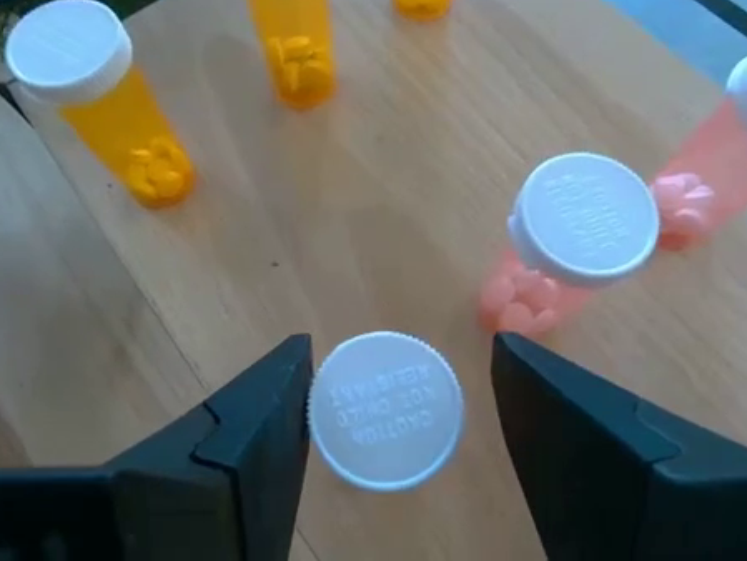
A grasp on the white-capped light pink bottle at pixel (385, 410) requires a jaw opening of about 2.5 centimeters.
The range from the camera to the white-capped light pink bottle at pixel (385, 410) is 8.9 centimeters.
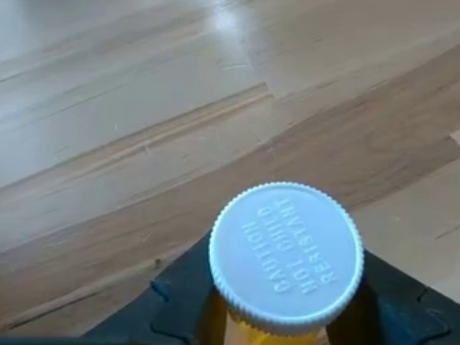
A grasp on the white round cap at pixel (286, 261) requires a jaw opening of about 2.7 centimeters.
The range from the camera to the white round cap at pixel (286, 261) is 7.7 centimeters.
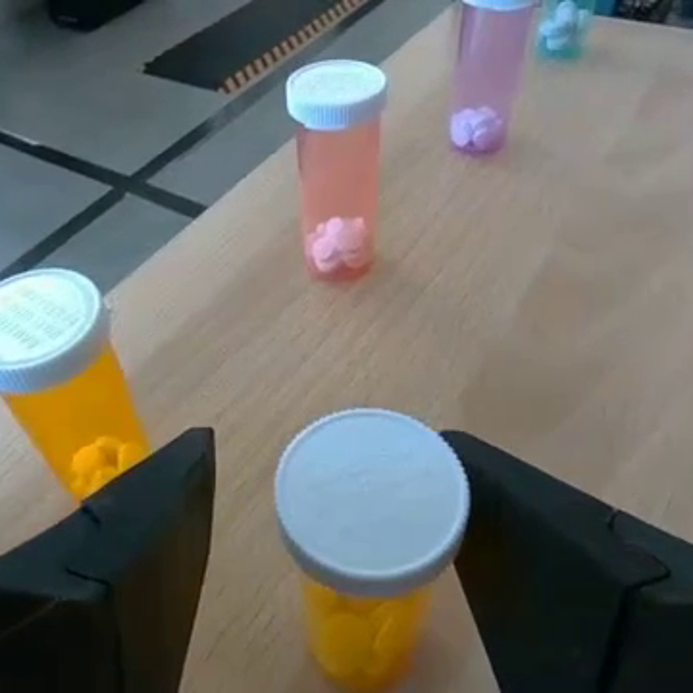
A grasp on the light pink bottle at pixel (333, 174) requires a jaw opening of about 2.3 centimeters.
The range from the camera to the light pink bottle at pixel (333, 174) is 17.8 centimeters.
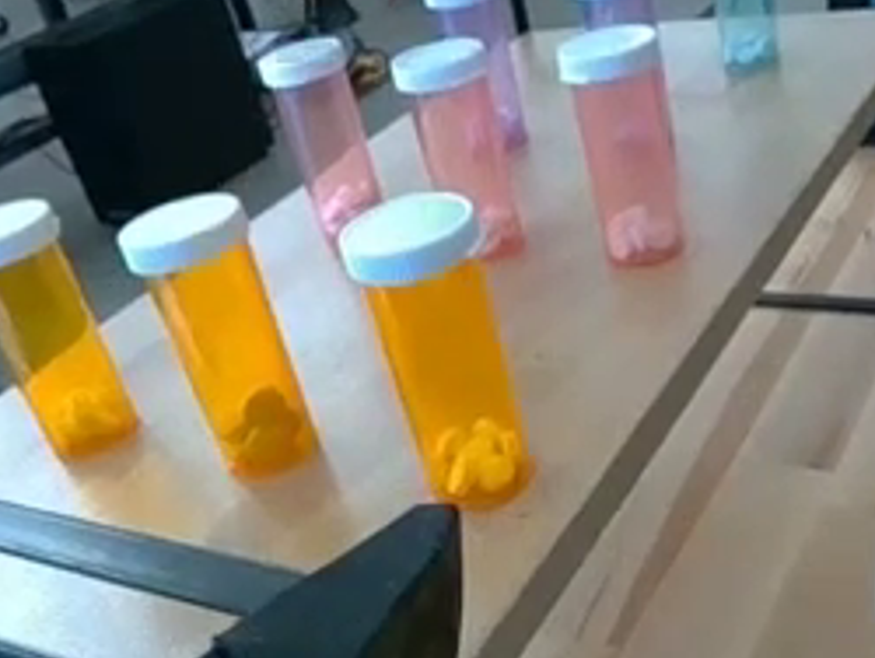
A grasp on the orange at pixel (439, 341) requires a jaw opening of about 2.2 centimeters.
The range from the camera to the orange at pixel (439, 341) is 21.8 centimeters.
